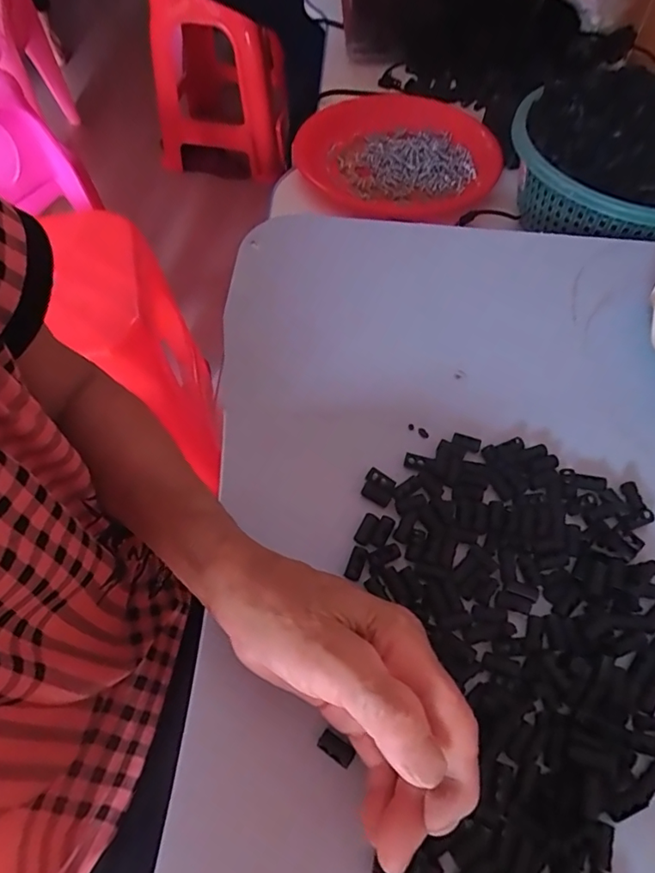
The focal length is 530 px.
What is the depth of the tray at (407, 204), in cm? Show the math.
Edge pixels: (291, 148), (503, 164)
Real size ≈ 25.5 cm
Apparent size = √((503 − 291)² + (164 − 148)²) = 213 px
Distance from the camera = focal length × real size / apparent size = 530 × 25.5 / 213 = 63.5 cm
